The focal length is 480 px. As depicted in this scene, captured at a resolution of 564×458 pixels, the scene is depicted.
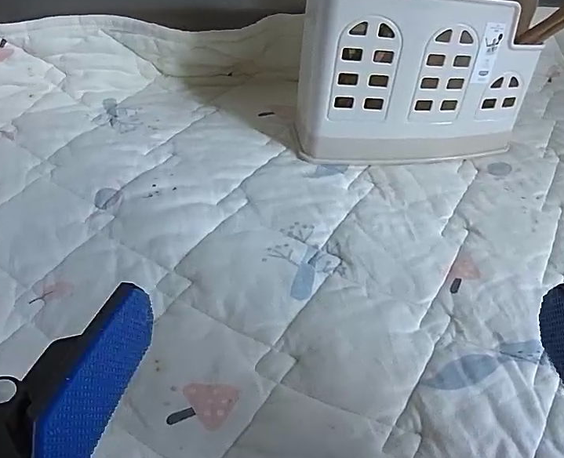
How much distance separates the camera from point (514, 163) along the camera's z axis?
0.381 m

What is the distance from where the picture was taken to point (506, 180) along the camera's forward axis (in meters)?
0.363

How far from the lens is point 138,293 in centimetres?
11.2

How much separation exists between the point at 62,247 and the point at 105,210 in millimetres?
41

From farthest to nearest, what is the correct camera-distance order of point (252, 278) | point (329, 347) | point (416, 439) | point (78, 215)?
1. point (78, 215)
2. point (252, 278)
3. point (329, 347)
4. point (416, 439)

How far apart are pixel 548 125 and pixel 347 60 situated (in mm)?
262

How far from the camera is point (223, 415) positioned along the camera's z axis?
0.733 ft

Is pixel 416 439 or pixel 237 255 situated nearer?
pixel 416 439

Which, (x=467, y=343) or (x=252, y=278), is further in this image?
(x=252, y=278)

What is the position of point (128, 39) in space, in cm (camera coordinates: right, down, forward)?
(-14.2, -16.3, 39.4)

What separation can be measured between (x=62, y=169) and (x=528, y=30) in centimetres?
37.8

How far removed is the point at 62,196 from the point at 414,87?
266mm

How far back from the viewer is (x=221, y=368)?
0.791 ft

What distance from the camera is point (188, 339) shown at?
25.3 cm

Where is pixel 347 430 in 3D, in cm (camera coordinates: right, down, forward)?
(2.9, 9.9, 22.1)

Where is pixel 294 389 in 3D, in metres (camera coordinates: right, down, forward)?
(0.005, 0.081, 0.236)

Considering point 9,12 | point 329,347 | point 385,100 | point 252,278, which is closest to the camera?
point 329,347

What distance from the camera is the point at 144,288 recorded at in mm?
273

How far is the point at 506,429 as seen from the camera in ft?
0.711

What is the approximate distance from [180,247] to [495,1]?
0.267 meters

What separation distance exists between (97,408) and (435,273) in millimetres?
245

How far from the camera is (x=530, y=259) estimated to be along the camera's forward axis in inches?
11.95

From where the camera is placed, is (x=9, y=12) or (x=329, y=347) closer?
(x=329, y=347)
